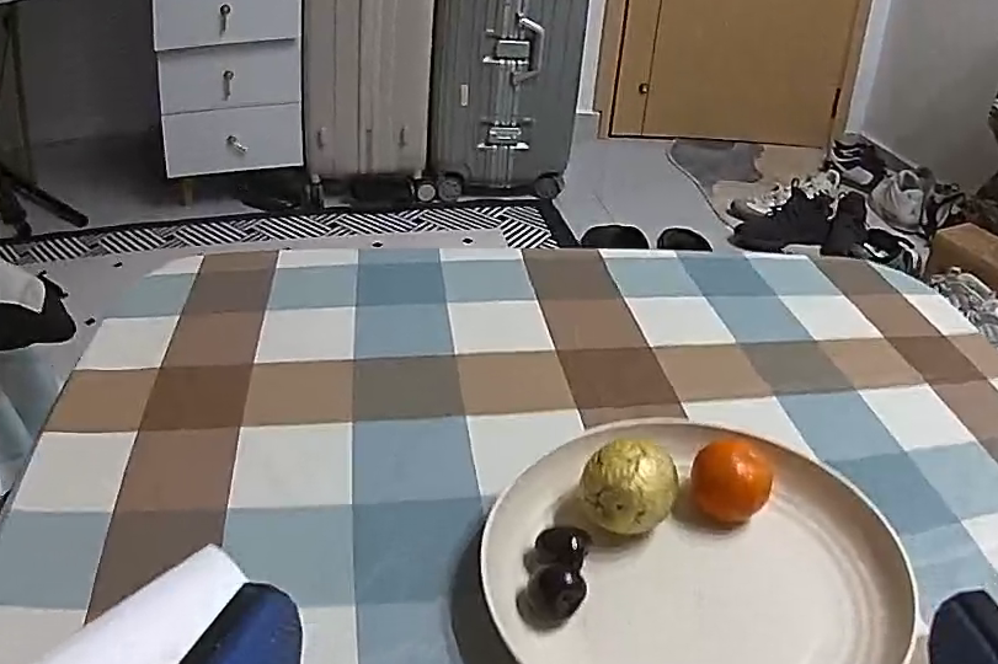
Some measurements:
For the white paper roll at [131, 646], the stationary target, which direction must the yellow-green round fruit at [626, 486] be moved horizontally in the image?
Left
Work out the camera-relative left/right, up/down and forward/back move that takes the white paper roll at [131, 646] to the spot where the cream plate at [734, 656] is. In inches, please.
Right by 11.0 inches / down by 1.0 inches / forward by 4.0 inches
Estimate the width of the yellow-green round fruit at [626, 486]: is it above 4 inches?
No
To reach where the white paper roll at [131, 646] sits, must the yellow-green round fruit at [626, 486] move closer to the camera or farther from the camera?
Closer
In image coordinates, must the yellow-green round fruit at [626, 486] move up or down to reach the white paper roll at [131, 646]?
Down
